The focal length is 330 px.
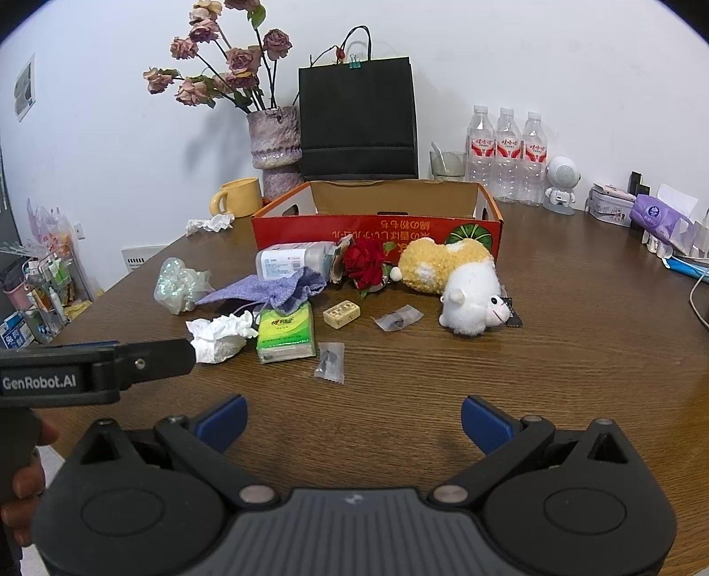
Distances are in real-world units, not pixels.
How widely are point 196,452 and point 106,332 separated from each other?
42.4 centimetres

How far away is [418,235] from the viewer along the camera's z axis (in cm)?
39.0

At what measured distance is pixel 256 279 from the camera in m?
0.409

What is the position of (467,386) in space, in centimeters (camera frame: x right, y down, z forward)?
(9.0, 5.4, 25.2)

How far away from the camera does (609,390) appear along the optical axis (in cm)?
22.5

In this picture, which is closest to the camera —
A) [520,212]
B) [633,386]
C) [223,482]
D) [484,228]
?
[223,482]

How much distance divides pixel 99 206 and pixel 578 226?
68.42 inches

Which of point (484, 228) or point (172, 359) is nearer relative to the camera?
point (172, 359)

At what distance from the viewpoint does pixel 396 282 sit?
39.5 cm

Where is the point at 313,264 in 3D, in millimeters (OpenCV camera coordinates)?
(-48, -61, 364)

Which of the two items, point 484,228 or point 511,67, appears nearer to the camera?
point 484,228

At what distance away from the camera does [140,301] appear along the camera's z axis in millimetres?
424

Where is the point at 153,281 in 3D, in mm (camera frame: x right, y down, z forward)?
(-339, -64, 476)

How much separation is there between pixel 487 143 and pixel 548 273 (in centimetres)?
39.8

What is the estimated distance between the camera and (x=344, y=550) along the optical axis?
4.2cm

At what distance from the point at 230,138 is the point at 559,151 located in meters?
0.896

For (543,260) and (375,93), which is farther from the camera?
(375,93)

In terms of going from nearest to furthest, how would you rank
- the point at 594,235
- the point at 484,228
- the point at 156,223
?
the point at 484,228 < the point at 594,235 < the point at 156,223

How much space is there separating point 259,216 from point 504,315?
13.81 inches

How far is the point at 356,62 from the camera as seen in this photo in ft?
1.801

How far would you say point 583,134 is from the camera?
1.854 ft

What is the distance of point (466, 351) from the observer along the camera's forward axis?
0.286m

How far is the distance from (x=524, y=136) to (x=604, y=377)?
0.611 metres
